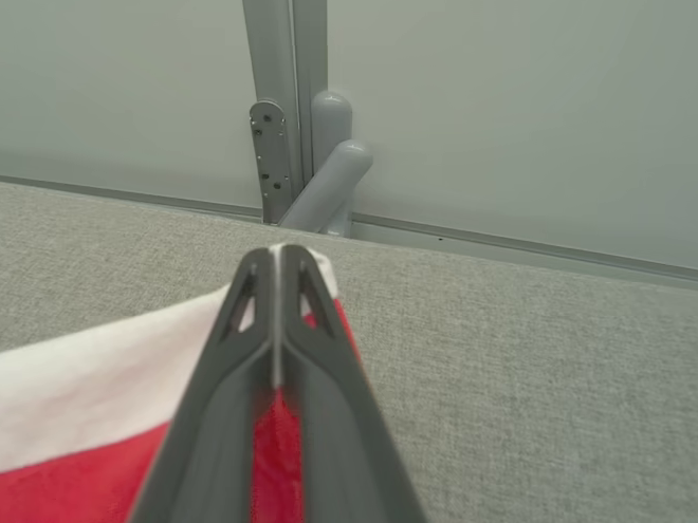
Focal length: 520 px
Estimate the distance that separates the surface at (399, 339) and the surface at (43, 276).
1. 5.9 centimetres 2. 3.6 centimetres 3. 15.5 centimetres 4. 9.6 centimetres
3. 15.5 centimetres
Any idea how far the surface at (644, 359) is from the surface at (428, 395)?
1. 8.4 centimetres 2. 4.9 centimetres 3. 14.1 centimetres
1. 8.4 centimetres
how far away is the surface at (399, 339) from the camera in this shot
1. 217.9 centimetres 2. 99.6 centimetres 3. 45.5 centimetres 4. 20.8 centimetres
4. 20.8 centimetres
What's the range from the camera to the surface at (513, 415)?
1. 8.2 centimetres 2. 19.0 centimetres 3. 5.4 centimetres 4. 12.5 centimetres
2. 19.0 centimetres
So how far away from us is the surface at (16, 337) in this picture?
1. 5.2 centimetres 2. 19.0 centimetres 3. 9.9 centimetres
2. 19.0 centimetres
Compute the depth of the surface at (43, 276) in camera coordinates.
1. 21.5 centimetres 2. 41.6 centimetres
1. 21.5 centimetres
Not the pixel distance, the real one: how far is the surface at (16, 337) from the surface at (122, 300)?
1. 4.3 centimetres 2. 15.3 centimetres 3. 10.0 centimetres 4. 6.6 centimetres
1. 4.3 centimetres
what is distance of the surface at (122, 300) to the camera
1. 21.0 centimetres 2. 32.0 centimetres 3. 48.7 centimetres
1. 21.0 centimetres
